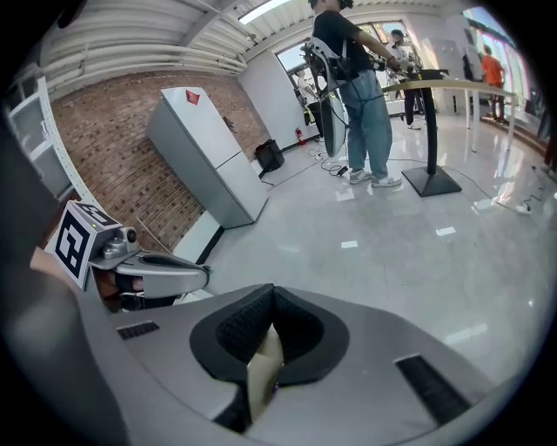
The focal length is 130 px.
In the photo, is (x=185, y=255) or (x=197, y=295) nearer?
(x=197, y=295)

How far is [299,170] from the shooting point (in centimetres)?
187.9

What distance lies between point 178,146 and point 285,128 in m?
2.980

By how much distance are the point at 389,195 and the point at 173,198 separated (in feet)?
6.461

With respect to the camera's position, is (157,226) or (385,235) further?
(157,226)

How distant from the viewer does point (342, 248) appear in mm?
719

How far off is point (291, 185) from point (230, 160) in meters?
0.819

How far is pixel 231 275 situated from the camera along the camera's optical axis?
1.004 metres

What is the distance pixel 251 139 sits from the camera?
2.477 metres

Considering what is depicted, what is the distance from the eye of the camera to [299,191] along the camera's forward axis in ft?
4.686

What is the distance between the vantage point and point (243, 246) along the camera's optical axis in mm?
1205

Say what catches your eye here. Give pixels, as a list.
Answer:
- backpack (323, 66)

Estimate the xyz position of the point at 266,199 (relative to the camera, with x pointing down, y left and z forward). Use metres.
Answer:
(-0.278, 0.111, 1.583)

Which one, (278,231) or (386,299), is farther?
(278,231)

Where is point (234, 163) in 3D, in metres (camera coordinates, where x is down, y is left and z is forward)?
(-0.584, 0.405, 1.194)

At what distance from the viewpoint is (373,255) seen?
590 mm

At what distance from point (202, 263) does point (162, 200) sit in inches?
31.05

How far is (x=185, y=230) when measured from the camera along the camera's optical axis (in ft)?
4.151
